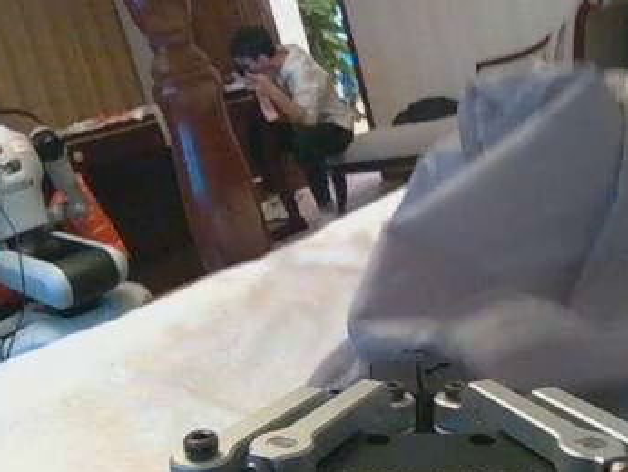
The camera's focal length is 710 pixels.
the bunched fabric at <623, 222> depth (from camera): 28.2 cm
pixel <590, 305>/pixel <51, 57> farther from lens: Pixel <51, 57>
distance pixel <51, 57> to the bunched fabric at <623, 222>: 543.3 cm
